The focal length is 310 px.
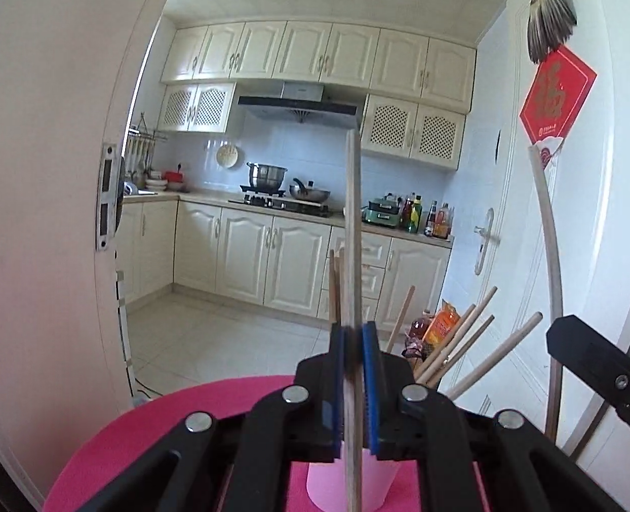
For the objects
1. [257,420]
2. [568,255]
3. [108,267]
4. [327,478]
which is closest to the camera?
[257,420]

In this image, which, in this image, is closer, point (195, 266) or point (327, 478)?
point (327, 478)

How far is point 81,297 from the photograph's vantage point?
0.33 m

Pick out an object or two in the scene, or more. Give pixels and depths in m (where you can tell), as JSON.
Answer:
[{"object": "white door", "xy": [599, 199], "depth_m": 0.423}, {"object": "wooden chopstick", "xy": [352, 220]}, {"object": "pink holder cup", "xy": [332, 488], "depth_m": 0.231}, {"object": "pink round table", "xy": [145, 432], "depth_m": 0.298}]

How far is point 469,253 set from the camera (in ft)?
5.57

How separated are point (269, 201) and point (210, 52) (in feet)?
4.94

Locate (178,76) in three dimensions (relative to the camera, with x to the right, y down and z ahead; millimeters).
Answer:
(-1301, -1625, 2342)

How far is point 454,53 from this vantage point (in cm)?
188.8

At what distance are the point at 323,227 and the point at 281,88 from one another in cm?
124.3

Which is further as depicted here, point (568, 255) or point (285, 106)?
point (285, 106)

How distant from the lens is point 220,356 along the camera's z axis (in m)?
1.73

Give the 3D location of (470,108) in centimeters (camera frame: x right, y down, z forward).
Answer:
(113.8, -111.0, 194.1)

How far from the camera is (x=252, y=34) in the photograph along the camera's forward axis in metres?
2.15

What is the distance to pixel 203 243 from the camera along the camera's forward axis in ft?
7.86

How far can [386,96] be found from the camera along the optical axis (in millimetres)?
2176

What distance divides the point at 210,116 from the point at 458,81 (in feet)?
6.79

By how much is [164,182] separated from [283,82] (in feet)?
4.43

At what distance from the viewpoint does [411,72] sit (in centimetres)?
200.3
